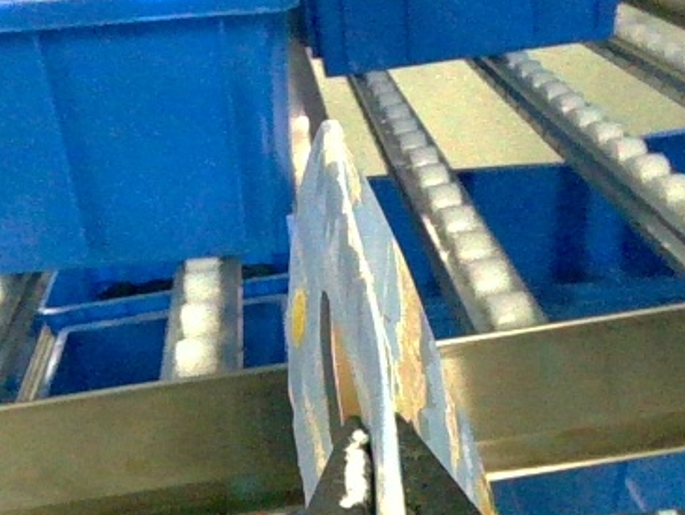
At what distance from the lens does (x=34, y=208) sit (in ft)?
1.480

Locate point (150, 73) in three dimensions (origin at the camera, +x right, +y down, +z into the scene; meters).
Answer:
(-0.108, -0.104, 0.418)

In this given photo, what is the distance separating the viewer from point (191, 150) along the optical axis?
443 mm

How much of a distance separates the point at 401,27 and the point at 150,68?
1.375ft

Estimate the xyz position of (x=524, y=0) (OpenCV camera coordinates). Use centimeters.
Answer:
(18.5, -26.4, 78.1)

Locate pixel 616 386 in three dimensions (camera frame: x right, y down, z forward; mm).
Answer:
(135, 64, 378)

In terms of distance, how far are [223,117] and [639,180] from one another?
0.344 metres

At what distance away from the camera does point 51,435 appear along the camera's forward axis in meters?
0.362

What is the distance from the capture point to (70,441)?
0.363 m

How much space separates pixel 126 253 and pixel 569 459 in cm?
28.2

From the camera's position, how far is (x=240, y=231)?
470 mm

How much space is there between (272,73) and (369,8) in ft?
1.219

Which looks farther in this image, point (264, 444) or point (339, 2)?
point (339, 2)

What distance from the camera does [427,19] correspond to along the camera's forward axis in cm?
76.7

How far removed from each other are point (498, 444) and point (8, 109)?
1.061ft

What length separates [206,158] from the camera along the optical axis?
0.447 metres

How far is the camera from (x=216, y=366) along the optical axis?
443 mm

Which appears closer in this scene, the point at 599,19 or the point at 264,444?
the point at 264,444

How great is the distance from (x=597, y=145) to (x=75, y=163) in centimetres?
47.7

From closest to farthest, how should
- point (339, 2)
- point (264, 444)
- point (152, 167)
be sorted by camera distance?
1. point (264, 444)
2. point (152, 167)
3. point (339, 2)

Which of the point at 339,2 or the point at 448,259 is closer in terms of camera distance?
the point at 448,259

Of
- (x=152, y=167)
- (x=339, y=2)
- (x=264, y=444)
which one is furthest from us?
(x=339, y=2)

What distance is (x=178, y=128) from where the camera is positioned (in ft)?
1.428
